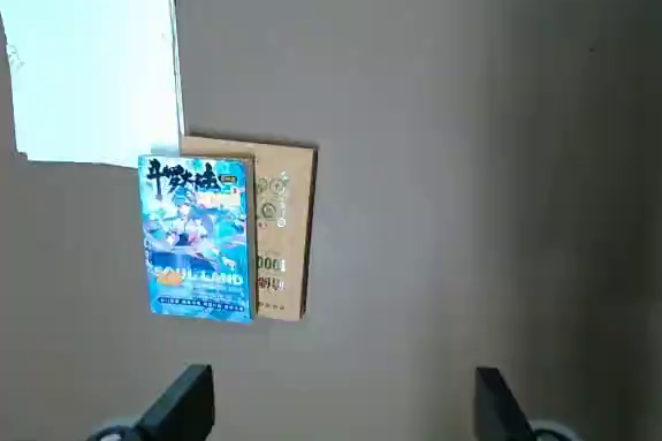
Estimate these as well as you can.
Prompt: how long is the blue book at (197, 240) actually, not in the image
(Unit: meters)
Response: 0.212 meters

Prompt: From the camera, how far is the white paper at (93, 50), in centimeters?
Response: 55.2 centimeters

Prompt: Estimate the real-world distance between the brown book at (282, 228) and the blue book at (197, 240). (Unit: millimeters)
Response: 108 millimeters

